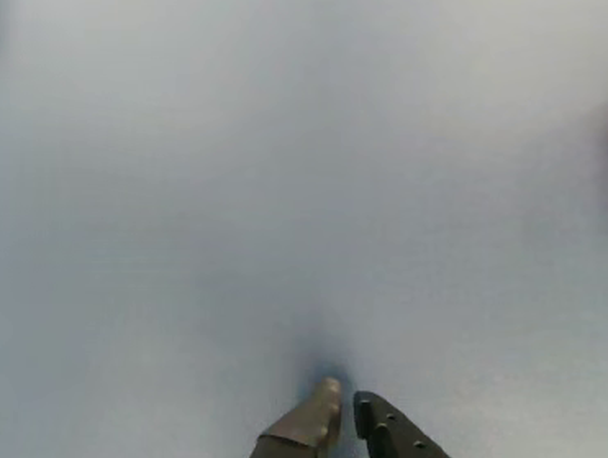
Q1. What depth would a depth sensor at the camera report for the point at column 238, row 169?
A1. 155 mm

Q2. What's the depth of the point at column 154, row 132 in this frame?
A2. 159 mm

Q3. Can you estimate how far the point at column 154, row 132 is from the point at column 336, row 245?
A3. 83 mm

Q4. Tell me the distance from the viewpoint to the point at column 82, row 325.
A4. 142 mm

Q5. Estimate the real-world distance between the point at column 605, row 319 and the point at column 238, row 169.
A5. 139 mm

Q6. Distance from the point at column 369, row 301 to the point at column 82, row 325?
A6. 105 mm

